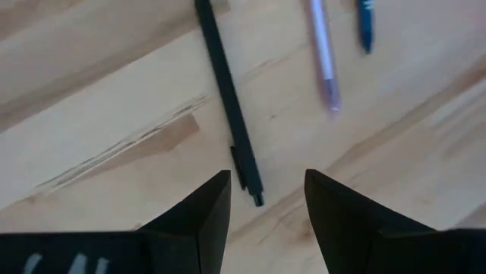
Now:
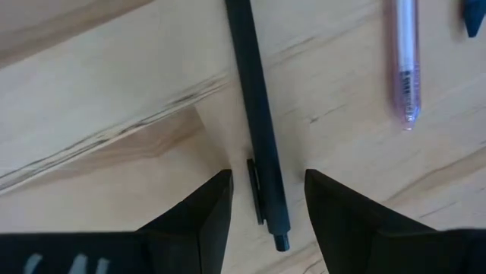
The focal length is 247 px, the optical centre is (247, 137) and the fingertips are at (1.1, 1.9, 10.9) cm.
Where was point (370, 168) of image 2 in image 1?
[315, 146]
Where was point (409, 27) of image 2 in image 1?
[326, 51]
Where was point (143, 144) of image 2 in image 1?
[158, 143]
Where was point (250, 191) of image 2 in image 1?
[234, 167]
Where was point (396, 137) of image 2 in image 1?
[329, 123]
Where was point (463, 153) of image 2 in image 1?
[375, 131]
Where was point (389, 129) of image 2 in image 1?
[324, 118]
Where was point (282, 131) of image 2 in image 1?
[252, 125]
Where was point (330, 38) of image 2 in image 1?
[278, 61]
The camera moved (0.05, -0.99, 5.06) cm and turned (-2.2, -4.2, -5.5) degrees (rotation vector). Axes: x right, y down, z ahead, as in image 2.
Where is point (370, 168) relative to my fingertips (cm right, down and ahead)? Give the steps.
Same point in image 1: (315, 146)
Lens distortion: small
With the camera's turn undone = (315, 146) rotated by (2.2, 4.2, 5.5) degrees = (334, 144)
Shift in x = 334 - 370 = -36 px
Pixels from centre = 334 - 247 = 87 px
Depth = (focal length · move right - pixels from centre · move ahead) / shift = (247 · 0.05 - 87 · 5.06) / (-36) = (12.35 - 440.22) / (-36) = -427.87 / (-36) = 11.9 cm
Right of the camera = (x - centre x) · depth / focal length = (370 - 247) · 11.9 / 247 = 5.9 cm
Down from the camera = (y - centre y) · depth / focal length = (168 - 137) · 11.9 / 247 = 1.5 cm
From the fingertips = (right, down, depth) - fingertips = (5.9, 1.5, 11.9) - (1.1, 1.9, 10.9) = (4.8, -0.4, 1.0) cm
Between the fingers? maybe
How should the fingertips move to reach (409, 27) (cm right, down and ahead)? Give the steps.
Same point in image 1: (326, 51)
Lens distortion: small
With the camera's turn undone = (326, 51) rotated by (2.2, 4.2, 5.5) degrees = (357, 47)
Shift in x = 357 - 409 = -52 px
Pixels from centre = 357 - 247 = 110 px
Depth = (focal length · move right - pixels from centre · move ahead) / shift = (247 · 0.05 - 110 · 5.06) / (-52) = (12.35 - 556.6) / (-52) = -544.25 / (-52) = 10.5 cm
Right of the camera = (x - centre x) · depth / focal length = (409 - 247) · 10.5 / 247 = 6.9 cm
Down from the camera = (y - centre y) · depth / focal length = (27 - 137) · 10.5 / 247 = -4.7 cm
From the fingertips = (right, down, depth) - fingertips = (6.9, -4.7, 10.5) - (1.1, 1.9, 10.9) = (5.8, -6.6, -0.4) cm
Between the fingers? no
